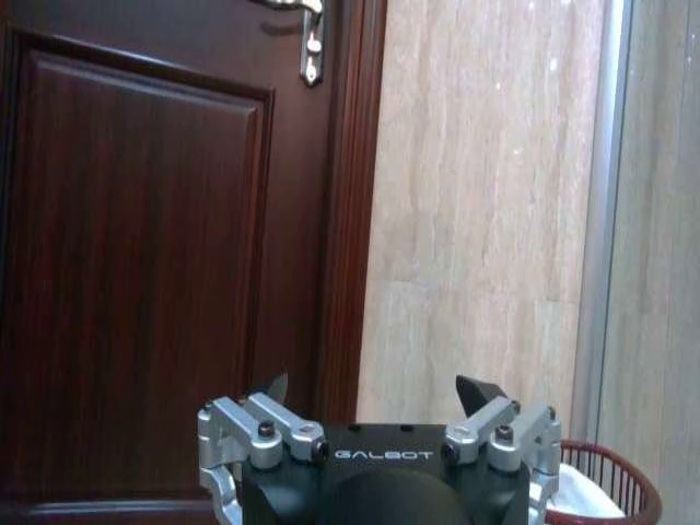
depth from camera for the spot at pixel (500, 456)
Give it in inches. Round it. 5 inches.
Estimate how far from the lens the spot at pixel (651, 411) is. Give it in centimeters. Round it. 82 centimeters.
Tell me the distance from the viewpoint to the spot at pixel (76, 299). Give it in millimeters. 659 millimeters.
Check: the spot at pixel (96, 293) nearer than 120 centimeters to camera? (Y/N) Y.
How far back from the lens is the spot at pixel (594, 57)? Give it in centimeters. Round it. 80 centimeters.
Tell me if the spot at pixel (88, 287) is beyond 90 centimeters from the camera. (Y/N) N.
